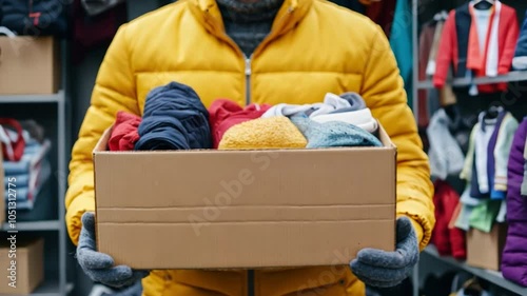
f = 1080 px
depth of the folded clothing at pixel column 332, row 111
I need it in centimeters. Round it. 178cm.
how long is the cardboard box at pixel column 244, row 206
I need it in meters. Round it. 0.43m.
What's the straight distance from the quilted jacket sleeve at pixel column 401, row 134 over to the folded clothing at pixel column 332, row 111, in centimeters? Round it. 20cm.
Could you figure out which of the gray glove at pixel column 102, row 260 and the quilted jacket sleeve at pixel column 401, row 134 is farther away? The quilted jacket sleeve.
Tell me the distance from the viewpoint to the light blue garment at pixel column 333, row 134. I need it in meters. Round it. 1.63m.
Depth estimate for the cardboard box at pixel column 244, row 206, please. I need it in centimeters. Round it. 157cm.
